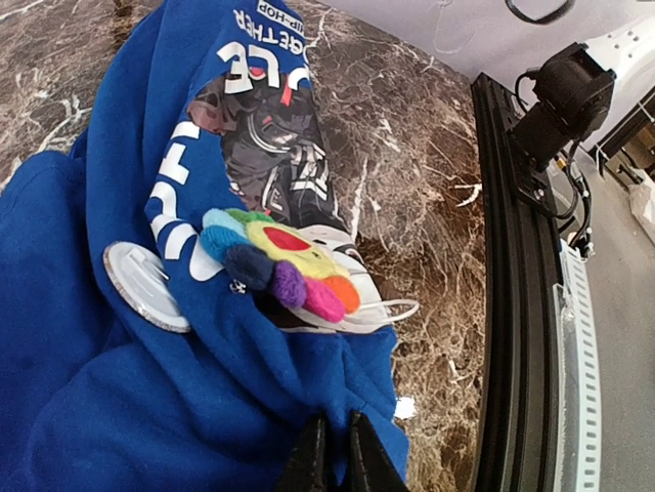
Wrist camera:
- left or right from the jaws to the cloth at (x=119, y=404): left
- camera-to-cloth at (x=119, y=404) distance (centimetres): 9.6
